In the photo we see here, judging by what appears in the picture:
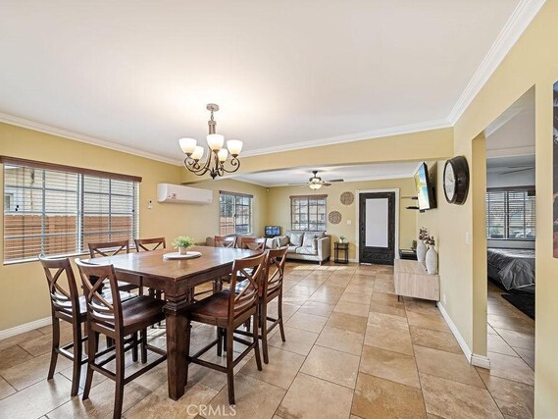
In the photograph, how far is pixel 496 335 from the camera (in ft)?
9.04

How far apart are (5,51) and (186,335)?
2.37m

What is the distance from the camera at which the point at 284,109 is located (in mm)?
2546

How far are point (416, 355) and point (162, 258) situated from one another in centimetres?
269

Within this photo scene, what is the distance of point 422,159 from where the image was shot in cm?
298

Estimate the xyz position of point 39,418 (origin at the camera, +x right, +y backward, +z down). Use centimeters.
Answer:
(-160, -159, 139)

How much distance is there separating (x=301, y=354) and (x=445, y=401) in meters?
1.15

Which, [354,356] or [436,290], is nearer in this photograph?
[354,356]

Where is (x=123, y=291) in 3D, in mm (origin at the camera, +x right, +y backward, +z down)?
(-1693, -2593, 890)

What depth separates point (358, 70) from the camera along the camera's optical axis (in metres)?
1.87

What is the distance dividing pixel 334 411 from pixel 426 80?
2632 millimetres

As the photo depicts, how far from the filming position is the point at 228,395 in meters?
1.79

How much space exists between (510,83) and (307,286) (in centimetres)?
396

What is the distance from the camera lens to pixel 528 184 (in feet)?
18.8

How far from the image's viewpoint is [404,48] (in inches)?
64.7

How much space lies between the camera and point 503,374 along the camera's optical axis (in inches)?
81.7

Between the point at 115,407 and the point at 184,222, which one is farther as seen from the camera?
the point at 184,222

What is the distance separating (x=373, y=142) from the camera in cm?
327

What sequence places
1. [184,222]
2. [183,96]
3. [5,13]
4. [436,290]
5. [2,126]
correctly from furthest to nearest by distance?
[184,222]
[436,290]
[2,126]
[183,96]
[5,13]

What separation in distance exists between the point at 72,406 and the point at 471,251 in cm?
342

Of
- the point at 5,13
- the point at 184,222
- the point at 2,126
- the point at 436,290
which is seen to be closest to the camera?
the point at 5,13

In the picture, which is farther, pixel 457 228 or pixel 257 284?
pixel 457 228

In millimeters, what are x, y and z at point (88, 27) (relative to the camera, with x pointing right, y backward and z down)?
(-1145, -1436, -1089)
